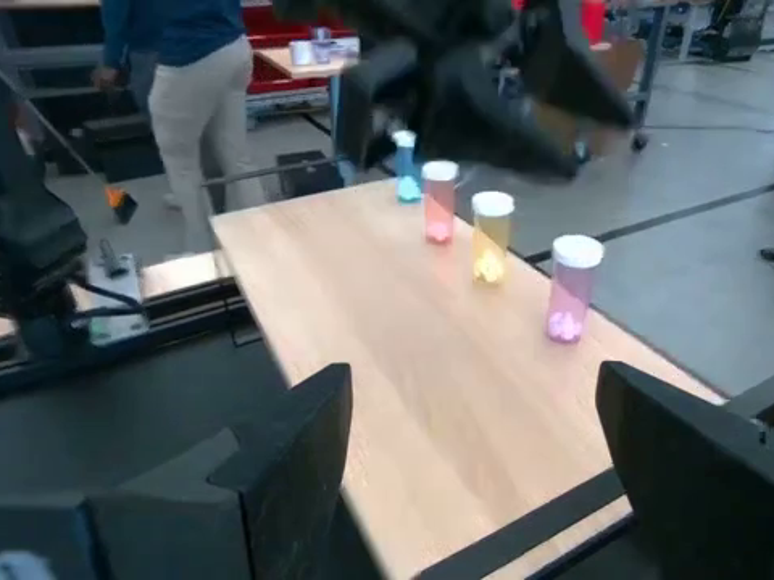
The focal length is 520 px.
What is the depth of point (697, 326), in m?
2.003
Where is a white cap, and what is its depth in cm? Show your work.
Position in the image: (576, 248)
Edges: (553, 252), (603, 252)
Size in pixels = 603 - 553 = 50 px
True size ≈ 2.8 cm
Distance from the camera = focal length · true size / size in pixels = 520 · 2.8 / 50 = 29.1 cm
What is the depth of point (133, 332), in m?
0.530
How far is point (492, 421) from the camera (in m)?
0.265
